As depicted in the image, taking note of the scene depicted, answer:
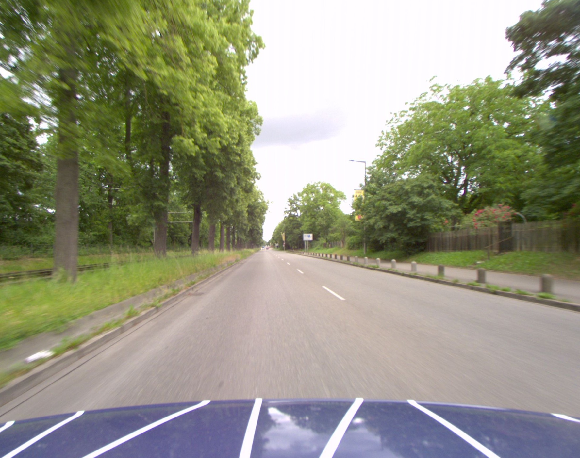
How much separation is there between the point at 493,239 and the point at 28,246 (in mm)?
33124

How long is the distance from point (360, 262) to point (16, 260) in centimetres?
2700

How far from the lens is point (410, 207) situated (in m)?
24.0

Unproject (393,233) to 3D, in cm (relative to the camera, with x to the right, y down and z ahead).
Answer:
(805, 44, 2479)

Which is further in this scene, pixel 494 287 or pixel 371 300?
pixel 494 287

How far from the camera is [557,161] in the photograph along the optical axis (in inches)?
462

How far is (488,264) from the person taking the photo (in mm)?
16819

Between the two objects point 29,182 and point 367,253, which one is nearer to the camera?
point 29,182

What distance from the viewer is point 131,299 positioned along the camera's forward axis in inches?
271

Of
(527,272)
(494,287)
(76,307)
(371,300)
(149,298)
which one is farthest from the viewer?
(527,272)

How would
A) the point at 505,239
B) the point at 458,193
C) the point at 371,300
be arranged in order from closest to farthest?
the point at 371,300, the point at 505,239, the point at 458,193

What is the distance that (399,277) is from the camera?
16.0 metres

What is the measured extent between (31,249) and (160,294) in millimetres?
20727

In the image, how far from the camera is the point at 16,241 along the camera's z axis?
20992 mm

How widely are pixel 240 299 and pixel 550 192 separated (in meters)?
12.5

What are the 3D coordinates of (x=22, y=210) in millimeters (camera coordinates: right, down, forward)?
(-22225, -1524, 22583)

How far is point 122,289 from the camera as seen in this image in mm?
6881

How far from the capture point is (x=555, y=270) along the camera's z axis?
520 inches

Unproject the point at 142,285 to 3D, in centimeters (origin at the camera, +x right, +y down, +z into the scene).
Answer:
(-412, 155, 778)

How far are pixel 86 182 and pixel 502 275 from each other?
1387 inches

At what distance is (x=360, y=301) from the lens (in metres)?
8.92

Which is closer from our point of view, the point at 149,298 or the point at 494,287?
the point at 149,298

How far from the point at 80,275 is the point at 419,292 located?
11227 millimetres
